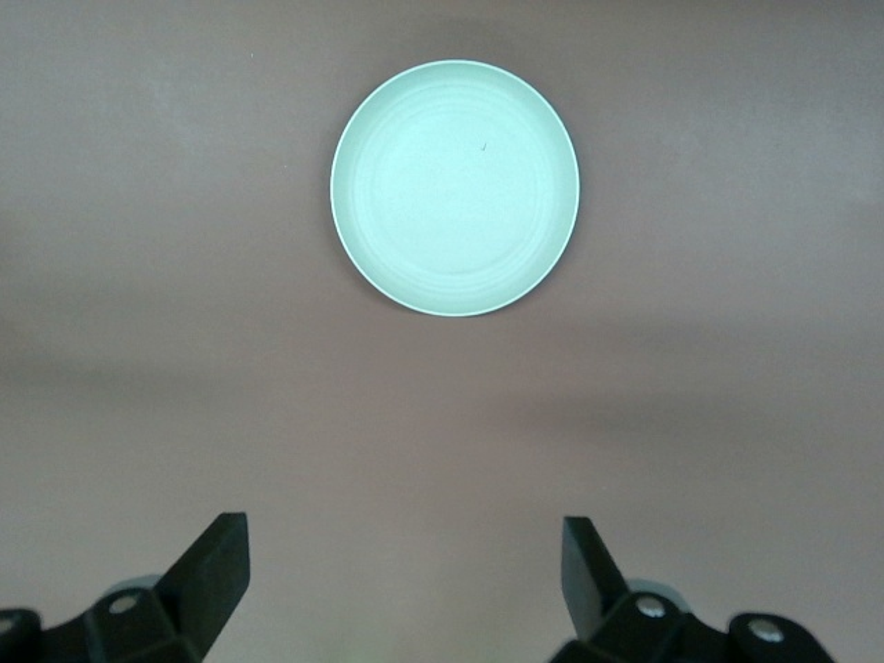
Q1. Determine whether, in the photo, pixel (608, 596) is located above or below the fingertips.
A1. below

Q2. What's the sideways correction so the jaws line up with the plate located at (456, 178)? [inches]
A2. right 1.0 in

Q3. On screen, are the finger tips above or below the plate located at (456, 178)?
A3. below

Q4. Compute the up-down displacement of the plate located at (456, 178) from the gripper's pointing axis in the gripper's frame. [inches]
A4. up 6.5 in

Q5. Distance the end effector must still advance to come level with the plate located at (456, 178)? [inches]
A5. 14.1 in

